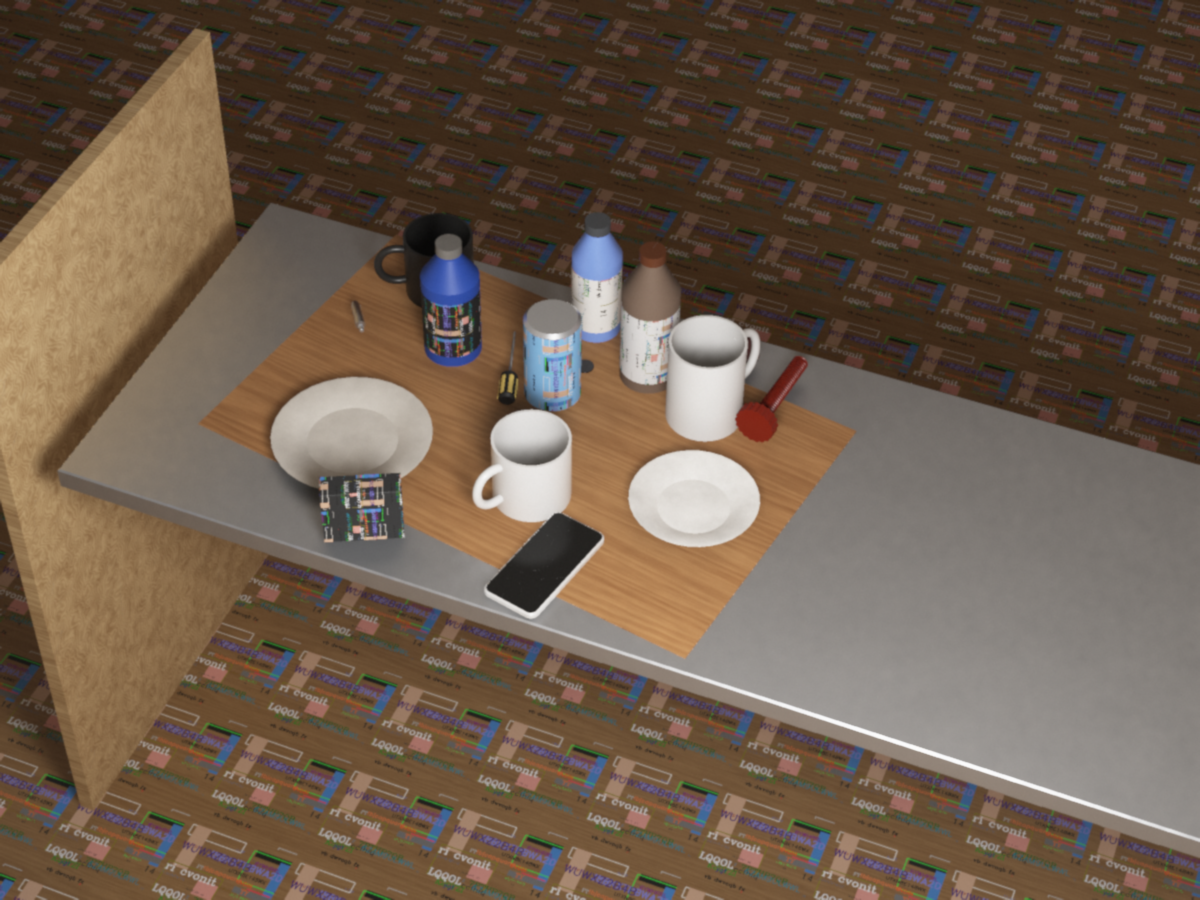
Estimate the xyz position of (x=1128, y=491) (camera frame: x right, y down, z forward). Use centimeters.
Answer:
(59.3, 4.7, 252.7)

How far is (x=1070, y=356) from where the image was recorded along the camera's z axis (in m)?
3.672

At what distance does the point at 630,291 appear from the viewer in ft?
8.314

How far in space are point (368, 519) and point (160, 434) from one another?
299 millimetres

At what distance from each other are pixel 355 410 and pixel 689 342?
39.2 centimetres

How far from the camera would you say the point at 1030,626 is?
2.389 metres

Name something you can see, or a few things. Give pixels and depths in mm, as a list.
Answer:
- bottle (648, 321): 2542 mm
- mug (707, 376): 2497 mm

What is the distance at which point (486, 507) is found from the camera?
8.073 feet

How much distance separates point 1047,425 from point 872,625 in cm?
37.7

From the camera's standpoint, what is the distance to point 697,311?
3.735m

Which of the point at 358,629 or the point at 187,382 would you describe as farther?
the point at 358,629

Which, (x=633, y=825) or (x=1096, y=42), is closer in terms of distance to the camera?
(x=633, y=825)

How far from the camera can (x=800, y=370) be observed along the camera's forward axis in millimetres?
2613

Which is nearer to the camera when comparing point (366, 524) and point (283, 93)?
point (366, 524)

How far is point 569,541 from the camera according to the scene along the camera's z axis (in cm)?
245.1

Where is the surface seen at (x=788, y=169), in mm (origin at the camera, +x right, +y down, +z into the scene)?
(335, -498, 3997)

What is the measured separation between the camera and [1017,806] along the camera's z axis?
3053 millimetres

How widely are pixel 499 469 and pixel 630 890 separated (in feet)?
2.539
